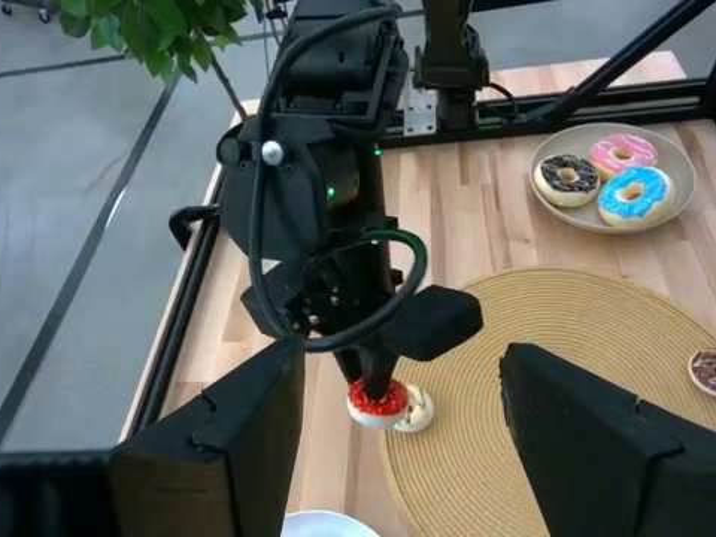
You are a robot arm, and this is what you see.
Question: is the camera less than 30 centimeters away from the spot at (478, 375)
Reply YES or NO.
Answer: NO.

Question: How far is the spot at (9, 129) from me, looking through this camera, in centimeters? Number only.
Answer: 287.5

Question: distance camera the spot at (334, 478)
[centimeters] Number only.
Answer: 48.2

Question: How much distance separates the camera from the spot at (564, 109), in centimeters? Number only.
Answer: 69.9

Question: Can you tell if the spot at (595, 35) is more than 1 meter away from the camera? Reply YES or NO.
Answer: YES.

